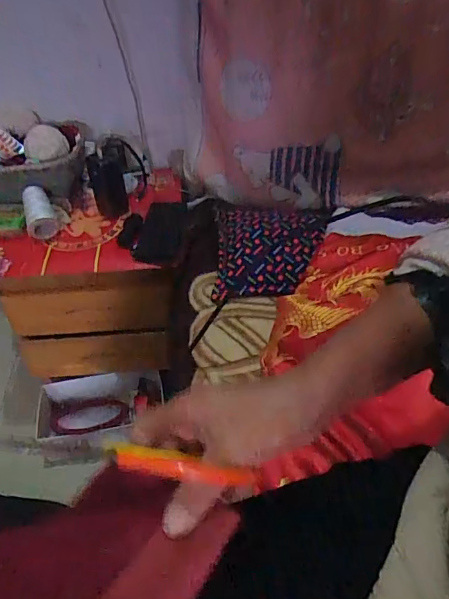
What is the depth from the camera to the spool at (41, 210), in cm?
93.8
